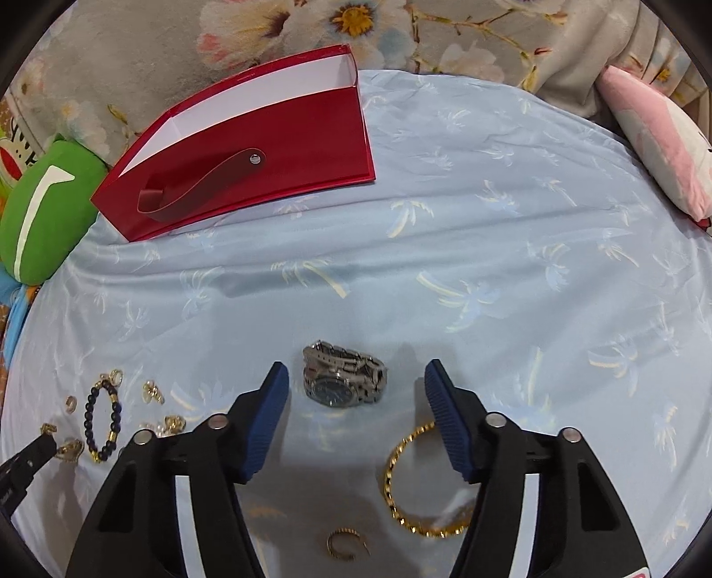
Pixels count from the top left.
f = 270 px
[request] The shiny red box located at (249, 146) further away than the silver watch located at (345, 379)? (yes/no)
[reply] Yes.
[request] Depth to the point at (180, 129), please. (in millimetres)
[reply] The point at (180, 129) sits about 343 mm away.
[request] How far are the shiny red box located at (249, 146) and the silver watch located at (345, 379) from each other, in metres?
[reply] I get 0.195 m.
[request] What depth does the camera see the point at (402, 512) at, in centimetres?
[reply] Roughly 9.5 cm from the viewpoint.
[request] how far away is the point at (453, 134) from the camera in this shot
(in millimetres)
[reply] About 285 mm.
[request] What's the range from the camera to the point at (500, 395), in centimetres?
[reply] Roughly 12.0 cm.
